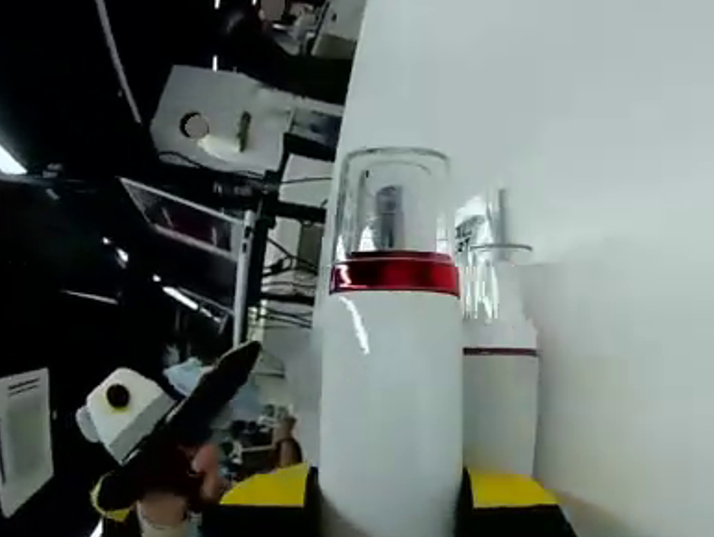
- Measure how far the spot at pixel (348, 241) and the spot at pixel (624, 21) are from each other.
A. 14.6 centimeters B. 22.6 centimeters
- A.
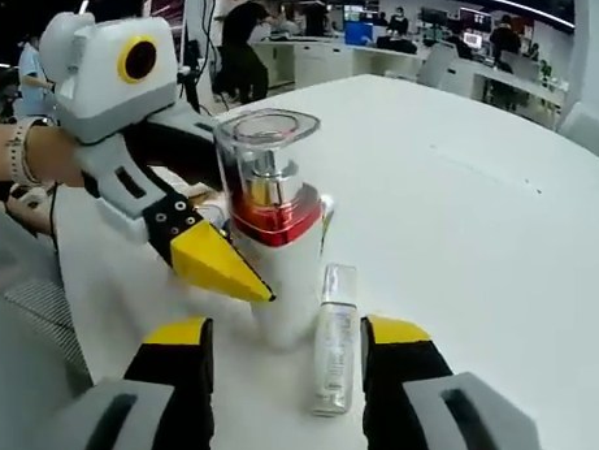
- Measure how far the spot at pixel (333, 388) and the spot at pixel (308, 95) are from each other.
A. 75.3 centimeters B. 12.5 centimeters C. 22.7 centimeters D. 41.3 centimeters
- A.
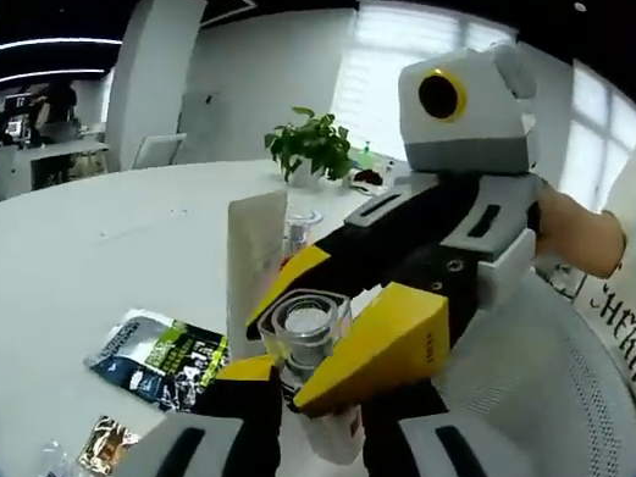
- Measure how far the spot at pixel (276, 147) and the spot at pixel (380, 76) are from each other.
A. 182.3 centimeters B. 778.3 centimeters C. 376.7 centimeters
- A.
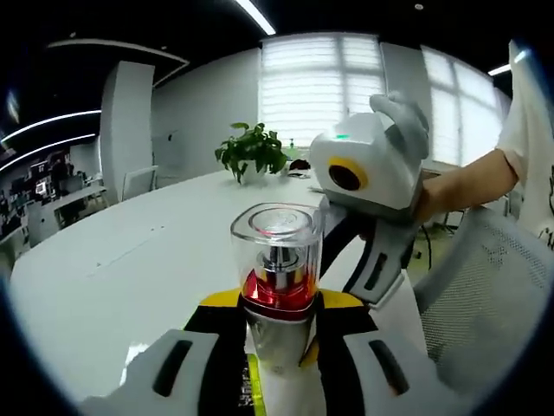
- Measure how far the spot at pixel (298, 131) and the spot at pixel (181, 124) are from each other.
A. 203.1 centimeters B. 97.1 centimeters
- A.
